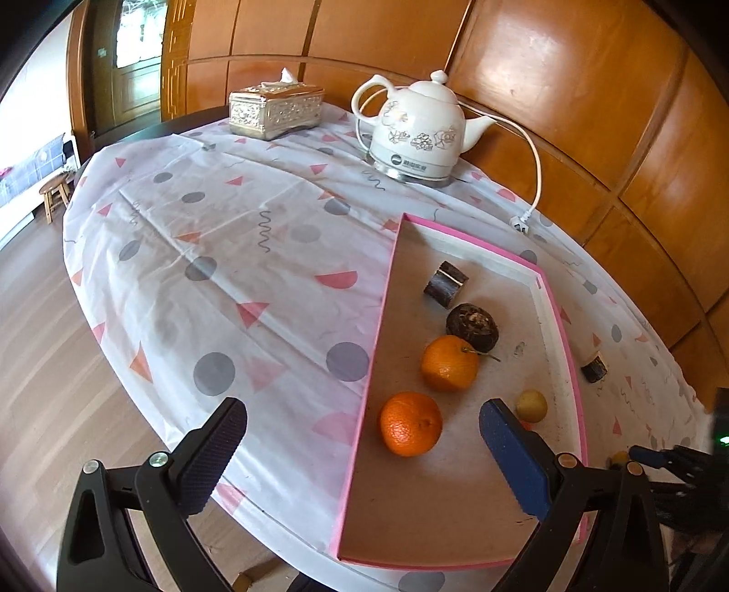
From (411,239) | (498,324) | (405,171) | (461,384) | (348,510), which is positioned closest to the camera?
(348,510)

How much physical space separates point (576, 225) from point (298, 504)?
0.612 metres

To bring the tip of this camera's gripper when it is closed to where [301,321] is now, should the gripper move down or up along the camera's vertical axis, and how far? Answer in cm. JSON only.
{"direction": "up", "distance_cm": 3.1}

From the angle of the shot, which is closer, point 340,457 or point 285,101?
point 340,457

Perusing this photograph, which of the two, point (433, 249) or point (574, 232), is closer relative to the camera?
point (433, 249)

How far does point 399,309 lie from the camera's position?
0.779 ft

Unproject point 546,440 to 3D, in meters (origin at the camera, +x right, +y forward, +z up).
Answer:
(0.160, 0.188, -0.107)

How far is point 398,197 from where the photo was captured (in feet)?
1.143

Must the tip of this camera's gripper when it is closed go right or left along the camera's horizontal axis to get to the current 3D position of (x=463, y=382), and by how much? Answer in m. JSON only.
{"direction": "right", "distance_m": 0.069}

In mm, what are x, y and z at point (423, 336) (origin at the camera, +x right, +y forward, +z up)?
(50, 226, -16)

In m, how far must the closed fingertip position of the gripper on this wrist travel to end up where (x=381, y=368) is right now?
0.071

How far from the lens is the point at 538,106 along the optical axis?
0.320 metres

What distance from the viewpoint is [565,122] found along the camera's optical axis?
1.007 feet

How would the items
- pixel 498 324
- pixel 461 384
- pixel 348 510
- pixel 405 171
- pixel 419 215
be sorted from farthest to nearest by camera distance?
pixel 405 171 → pixel 419 215 → pixel 498 324 → pixel 461 384 → pixel 348 510

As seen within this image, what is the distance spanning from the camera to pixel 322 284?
240mm

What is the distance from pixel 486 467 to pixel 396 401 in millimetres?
95

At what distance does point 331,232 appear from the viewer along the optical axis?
0.288m

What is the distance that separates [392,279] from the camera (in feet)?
0.843

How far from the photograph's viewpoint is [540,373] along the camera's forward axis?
0.231m

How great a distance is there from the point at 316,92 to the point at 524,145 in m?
0.425

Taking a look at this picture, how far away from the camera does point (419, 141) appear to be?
0.356m

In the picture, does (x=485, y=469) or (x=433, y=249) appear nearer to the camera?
(x=485, y=469)

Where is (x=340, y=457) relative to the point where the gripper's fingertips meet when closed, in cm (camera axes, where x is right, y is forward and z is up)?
(-1.3, 2.8, -5.3)

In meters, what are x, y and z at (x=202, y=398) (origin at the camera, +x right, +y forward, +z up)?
(-0.107, 0.160, -0.055)

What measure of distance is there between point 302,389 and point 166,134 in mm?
658

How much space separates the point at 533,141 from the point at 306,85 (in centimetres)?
46.5
